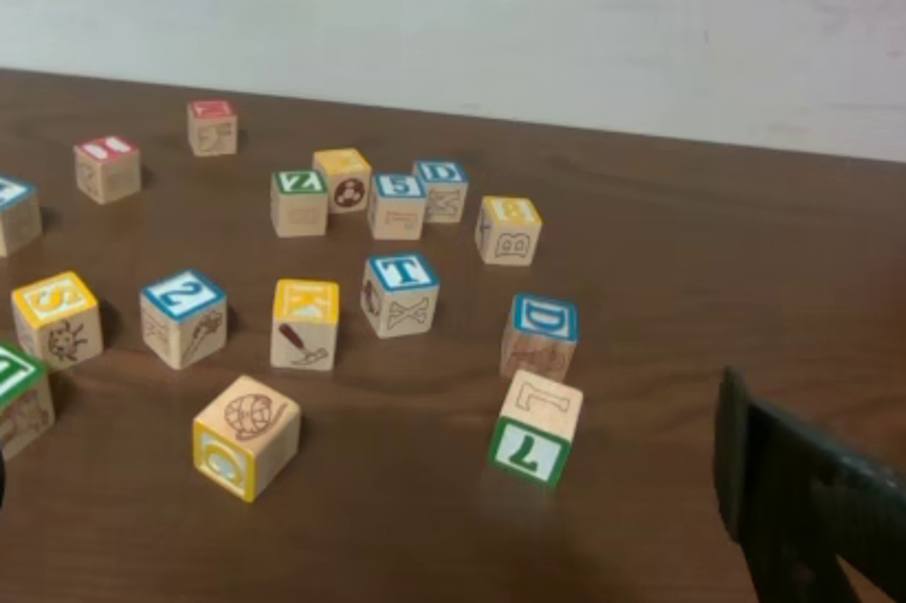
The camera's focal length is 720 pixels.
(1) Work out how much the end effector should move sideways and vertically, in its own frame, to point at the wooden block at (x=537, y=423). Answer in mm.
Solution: It's 74 millimetres right and 125 millimetres down.
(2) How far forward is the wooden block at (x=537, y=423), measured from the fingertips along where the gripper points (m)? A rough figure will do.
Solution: Around 0.16 metres forward.
